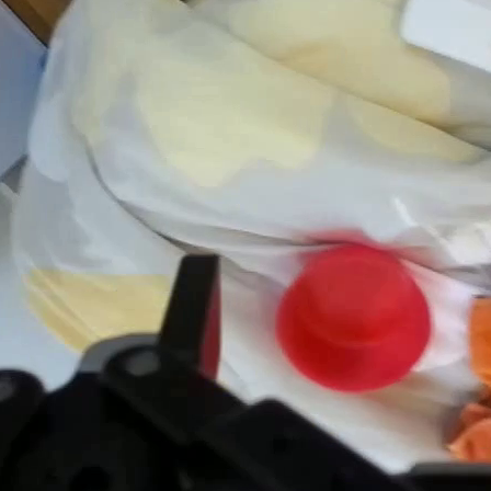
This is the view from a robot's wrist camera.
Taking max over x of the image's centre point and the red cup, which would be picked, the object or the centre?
the object
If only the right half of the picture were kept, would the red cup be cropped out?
no
